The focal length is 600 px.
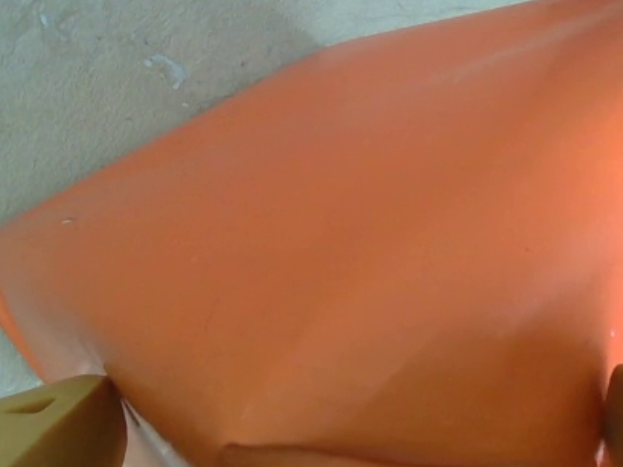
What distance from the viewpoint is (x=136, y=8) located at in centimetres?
19.8

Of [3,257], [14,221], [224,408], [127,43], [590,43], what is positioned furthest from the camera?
[127,43]

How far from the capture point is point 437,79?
0.130 m

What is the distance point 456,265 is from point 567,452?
0.109ft

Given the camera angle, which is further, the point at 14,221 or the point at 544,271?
the point at 14,221

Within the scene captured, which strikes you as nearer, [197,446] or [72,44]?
[197,446]

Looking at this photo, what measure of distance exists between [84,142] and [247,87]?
6.3cm

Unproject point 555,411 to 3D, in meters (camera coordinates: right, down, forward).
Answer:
(0.036, 0.027, 0.089)

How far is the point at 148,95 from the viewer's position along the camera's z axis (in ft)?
0.663

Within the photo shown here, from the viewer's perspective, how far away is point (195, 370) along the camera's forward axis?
8.2 cm

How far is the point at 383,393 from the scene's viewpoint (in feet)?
0.256

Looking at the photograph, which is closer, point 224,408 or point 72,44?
point 224,408

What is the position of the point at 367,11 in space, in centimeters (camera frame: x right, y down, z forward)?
(2.5, -9.8, 25.3)

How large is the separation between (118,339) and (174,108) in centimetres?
12.8

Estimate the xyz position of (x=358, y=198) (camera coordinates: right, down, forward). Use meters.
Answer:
(0.008, -0.006, 0.100)

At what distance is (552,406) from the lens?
89 mm

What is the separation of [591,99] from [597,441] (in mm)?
59

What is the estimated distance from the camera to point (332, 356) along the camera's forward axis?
0.079 m

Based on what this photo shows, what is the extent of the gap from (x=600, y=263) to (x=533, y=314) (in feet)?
0.055

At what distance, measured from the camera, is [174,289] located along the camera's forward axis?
3.84 inches

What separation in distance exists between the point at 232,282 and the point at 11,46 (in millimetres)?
132

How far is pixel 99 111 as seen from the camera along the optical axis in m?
0.194

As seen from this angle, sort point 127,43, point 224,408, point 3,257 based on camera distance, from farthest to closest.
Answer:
point 127,43 > point 3,257 > point 224,408
